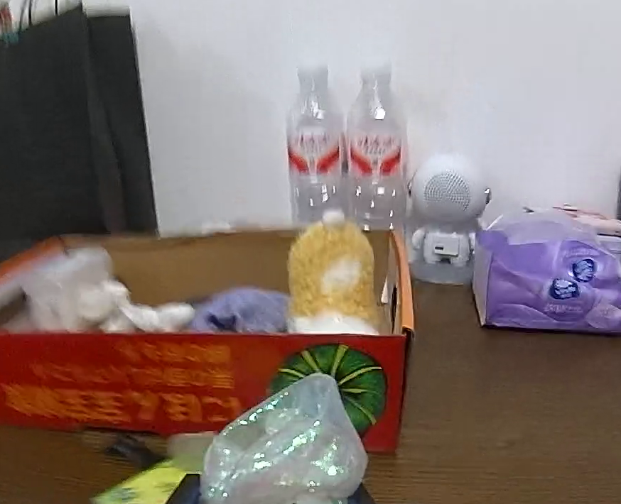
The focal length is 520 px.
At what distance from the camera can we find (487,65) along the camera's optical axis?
0.549 meters

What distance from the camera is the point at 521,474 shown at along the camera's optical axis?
0.798ft

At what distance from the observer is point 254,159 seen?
619 millimetres

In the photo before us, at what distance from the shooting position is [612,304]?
0.390 m

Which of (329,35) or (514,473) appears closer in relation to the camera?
(514,473)

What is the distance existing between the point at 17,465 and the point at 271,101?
47.0 centimetres

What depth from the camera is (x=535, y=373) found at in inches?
13.74

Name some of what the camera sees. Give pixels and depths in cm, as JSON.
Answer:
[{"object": "purple tissue pack", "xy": [554, 282], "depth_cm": 39.5}]

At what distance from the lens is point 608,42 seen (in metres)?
0.513

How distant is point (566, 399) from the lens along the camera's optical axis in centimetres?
31.2

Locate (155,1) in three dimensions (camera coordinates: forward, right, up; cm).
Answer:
(58.1, -17.9, 31.8)

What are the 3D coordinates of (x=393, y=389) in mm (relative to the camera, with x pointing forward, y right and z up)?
(250, 41, -66)

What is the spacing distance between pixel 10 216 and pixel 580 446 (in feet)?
1.992

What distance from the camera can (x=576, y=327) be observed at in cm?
40.4

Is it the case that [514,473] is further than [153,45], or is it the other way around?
[153,45]

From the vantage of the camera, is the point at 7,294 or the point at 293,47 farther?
the point at 293,47

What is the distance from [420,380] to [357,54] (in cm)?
38.4

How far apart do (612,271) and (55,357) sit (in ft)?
1.387
